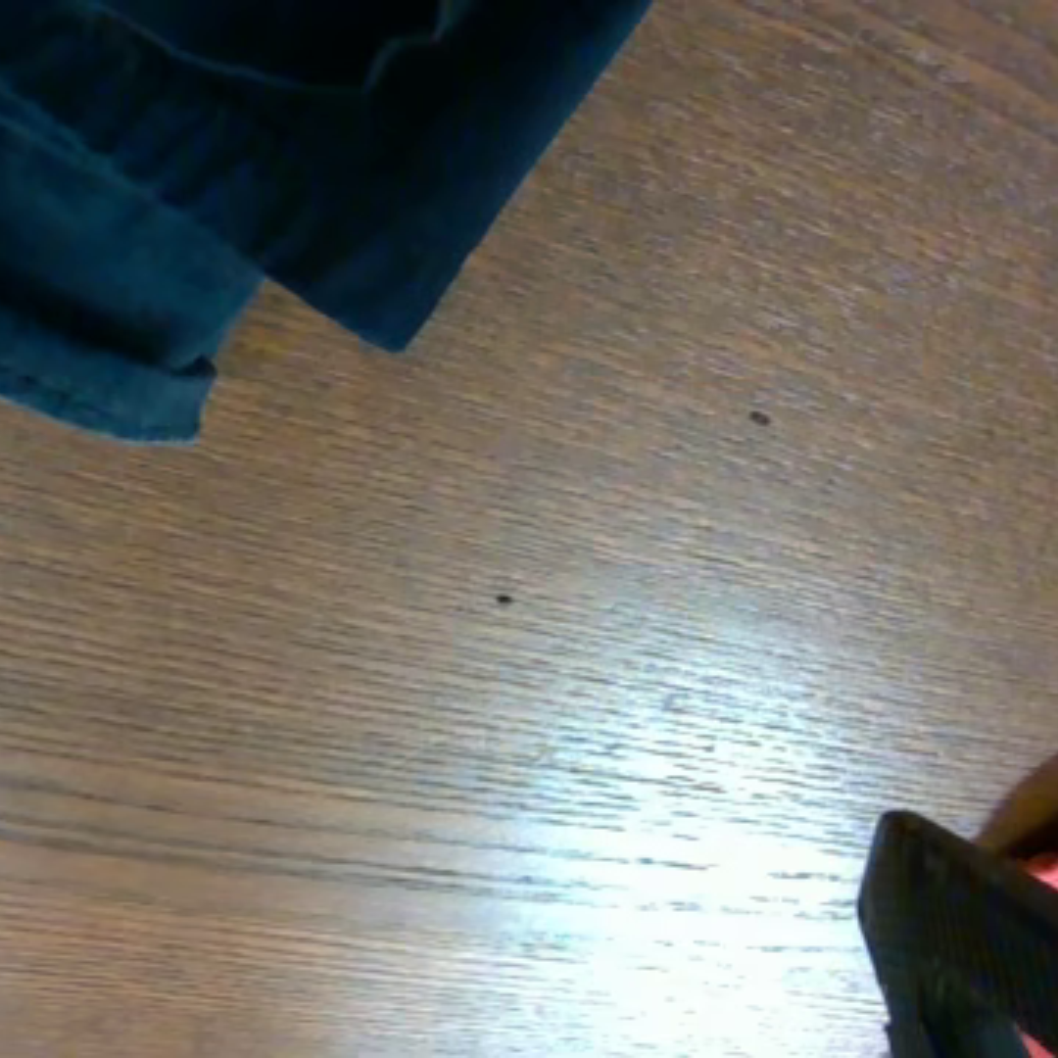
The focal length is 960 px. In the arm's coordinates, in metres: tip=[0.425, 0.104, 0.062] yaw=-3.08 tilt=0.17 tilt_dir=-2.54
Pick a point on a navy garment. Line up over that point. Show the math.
Navy garment: at (4, 186)
Going straight down, the gripper lands at: (344, 580)
Gap right in the image ≈ -0.038 m
Gap up in the image ≈ 0.063 m
Image right, in the arm's axes = (cos(yaw), sin(yaw)) = (cos(-3.08), sin(-3.08)) = (-0.998, -0.062)
Image up, in the arm's axes = (-sin(yaw), cos(yaw)) = (0.062, -0.998)
Move = gap right × image right + gap up × image up = -0.038 × (-0.998, -0.062) + 0.063 × (0.062, -0.998) = (0.042, -0.061) m
New position = tip + move = (0.425, 0.104) + (0.042, -0.061) = (0.467, 0.043) m
Length of the move = √(0.042² + (-0.061)²) = 0.074 m
Lined up before moving (within 0.02 m)? 0.074 ≥ 0.02, so no
